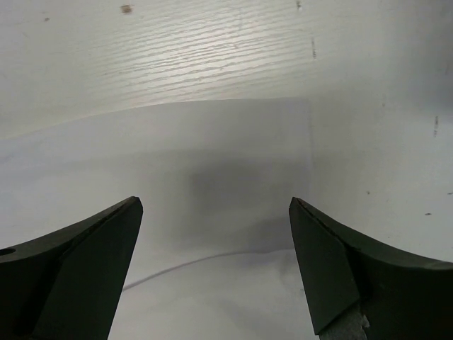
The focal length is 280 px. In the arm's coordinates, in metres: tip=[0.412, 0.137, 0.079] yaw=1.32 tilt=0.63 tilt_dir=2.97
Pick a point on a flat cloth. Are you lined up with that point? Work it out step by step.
Flat cloth: at (212, 156)
Where the gripper would land if lowered vertically: (224, 173)
Gap right in the image ≈ -0.009 m
Gap up in the image ≈ 0.014 m
Image right, in the arm's axes = (cos(yaw), sin(yaw)) = (cos(1.32), sin(1.32)) = (0.248, 0.969)
Image up, in the arm's axes = (-sin(yaw), cos(yaw)) = (-0.969, 0.248)
Move = gap right × image right + gap up × image up = -0.009 × (0.248, 0.969) + 0.014 × (-0.969, 0.248) = (-0.016, -0.005) m
New position = tip + move = (0.412, 0.137) + (-0.016, -0.005) = (0.396, 0.132) m
Distance to move = √((-0.016)² + (-0.005)²) = 0.017 m
Lined up (within 0.02 m)? 0.017 < 0.02, so yes
